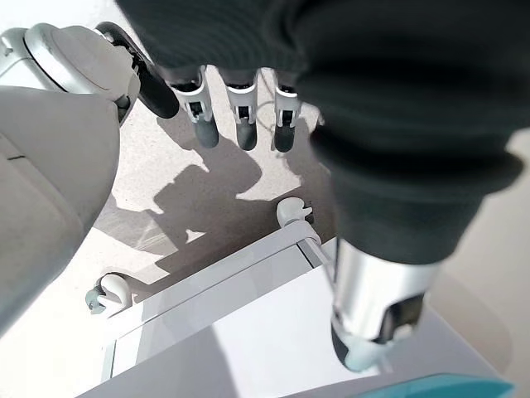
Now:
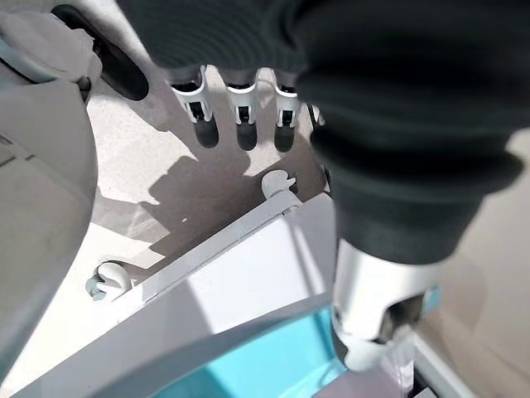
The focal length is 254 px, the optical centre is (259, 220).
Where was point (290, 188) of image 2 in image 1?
[305, 218]
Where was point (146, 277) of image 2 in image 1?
[148, 294]
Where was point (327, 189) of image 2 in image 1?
hidden
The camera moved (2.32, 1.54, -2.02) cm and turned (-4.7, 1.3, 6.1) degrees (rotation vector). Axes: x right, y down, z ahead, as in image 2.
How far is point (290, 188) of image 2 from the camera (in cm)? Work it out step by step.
Match in image 1: (305, 218)
Lens distortion: small
Without the rotation = (305, 218) rotated by (4.7, -1.3, -6.1) degrees = (298, 193)
Parallax in x = 298 - 290 = 8 px, too small to triangulate
Depth ≈ 80.1 cm
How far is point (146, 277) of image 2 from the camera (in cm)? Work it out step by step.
Match in image 1: (148, 294)
Lens distortion: small
Without the rotation = (148, 294) rotated by (4.7, -1.3, -6.1) degrees = (151, 284)
Parallax in y = 284 - 277 = 7 px, too small to triangulate
Depth ≈ 87.9 cm
